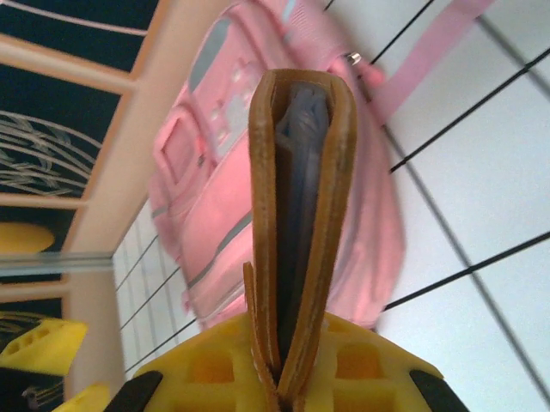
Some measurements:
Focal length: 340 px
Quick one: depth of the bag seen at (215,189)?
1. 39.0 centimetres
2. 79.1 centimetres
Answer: 1
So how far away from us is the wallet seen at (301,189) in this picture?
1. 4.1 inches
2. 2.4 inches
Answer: 2
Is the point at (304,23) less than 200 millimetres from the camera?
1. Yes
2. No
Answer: 2
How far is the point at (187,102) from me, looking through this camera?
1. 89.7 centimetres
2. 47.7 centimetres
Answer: 2
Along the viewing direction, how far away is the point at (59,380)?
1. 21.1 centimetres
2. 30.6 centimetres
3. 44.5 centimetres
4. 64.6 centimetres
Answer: 2
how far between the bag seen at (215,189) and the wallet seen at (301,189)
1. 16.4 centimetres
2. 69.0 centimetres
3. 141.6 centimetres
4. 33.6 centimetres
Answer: 4
